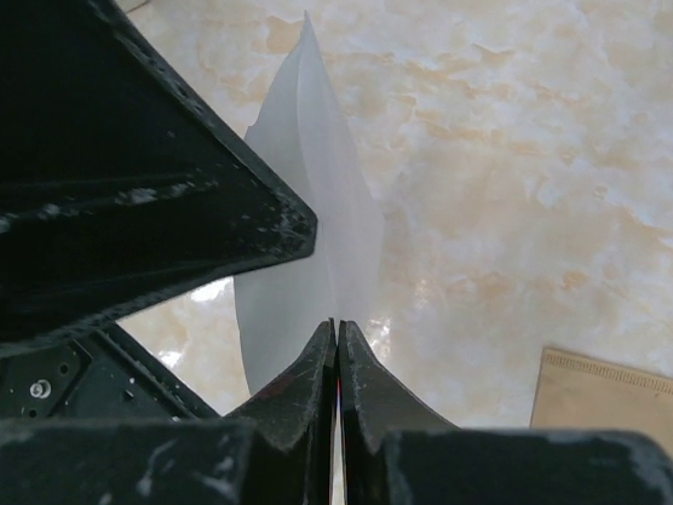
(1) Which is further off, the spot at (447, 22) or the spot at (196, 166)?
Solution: spot at (447, 22)
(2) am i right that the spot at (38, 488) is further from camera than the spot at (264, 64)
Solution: nope
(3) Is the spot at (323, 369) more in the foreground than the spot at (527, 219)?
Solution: yep
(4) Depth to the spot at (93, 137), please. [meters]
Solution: 0.086
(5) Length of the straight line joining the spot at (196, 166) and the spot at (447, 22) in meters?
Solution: 0.282
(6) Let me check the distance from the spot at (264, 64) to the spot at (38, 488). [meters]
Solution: 0.356
